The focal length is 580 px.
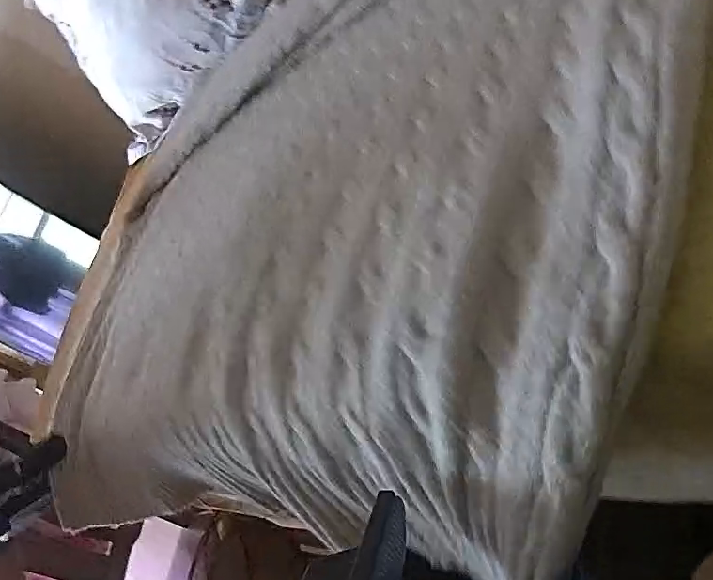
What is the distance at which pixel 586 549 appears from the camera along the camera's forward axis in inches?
3.43

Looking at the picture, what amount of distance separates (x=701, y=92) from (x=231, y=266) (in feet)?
0.61

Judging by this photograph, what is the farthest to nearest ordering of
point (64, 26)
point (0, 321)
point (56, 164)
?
point (0, 321), point (56, 164), point (64, 26)

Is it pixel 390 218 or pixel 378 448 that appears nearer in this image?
pixel 378 448

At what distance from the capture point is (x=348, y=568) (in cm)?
9.4

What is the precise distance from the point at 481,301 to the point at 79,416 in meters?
0.34

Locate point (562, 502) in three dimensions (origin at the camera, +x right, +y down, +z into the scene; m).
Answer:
(0.034, 0.035, 0.087)

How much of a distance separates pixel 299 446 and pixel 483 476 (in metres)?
0.07

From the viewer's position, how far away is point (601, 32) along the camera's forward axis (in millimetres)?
123

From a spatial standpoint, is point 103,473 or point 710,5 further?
point 103,473

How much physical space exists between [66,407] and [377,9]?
0.34 m

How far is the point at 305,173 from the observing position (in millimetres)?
223

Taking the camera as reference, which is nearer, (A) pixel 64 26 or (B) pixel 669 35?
(B) pixel 669 35

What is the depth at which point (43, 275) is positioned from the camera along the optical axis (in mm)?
3618

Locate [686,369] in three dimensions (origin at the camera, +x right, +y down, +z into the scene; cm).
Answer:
(5.6, 1.3, 8.6)

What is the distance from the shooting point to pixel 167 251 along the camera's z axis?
345 millimetres

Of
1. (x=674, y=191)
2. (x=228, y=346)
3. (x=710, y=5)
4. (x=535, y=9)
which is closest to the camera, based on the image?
(x=674, y=191)

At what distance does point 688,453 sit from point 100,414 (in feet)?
1.03

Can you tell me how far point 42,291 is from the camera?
141.83 inches

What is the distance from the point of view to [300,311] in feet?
0.57

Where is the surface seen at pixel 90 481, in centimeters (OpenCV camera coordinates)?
(-17.7, 11.5, 33.3)

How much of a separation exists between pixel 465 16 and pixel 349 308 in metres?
0.12

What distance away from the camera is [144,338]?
0.972ft
